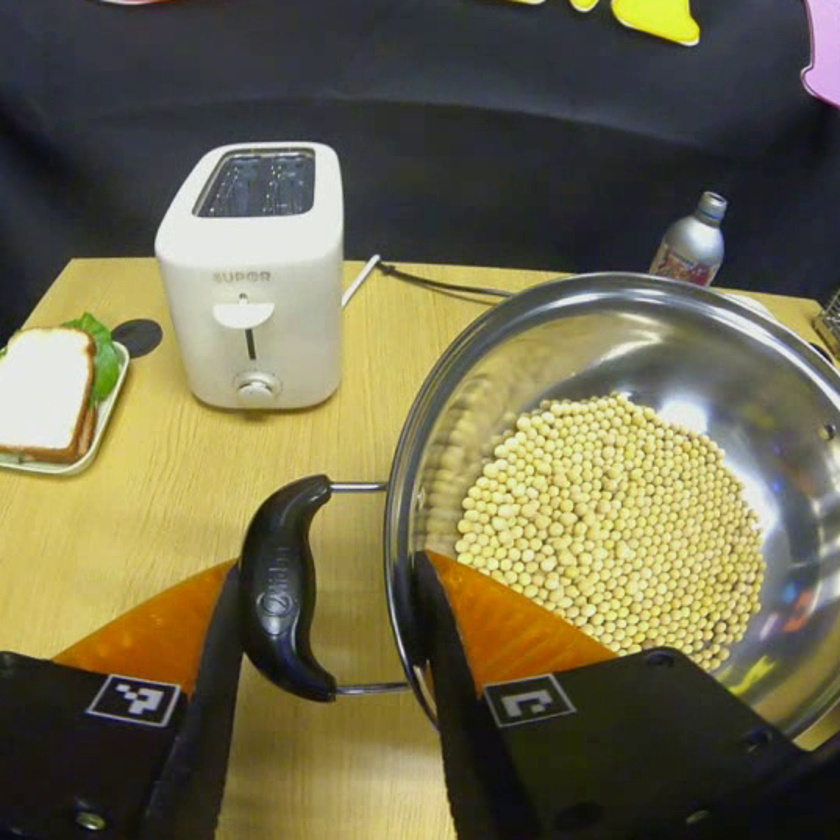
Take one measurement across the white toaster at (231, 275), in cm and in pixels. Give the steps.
Physical size ≈ 8.8 cm
Edges: (161, 275), (341, 275)
Size in the image = 341 - 161 = 180 px
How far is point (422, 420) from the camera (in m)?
0.156
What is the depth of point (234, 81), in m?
0.449
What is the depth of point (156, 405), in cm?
31.1
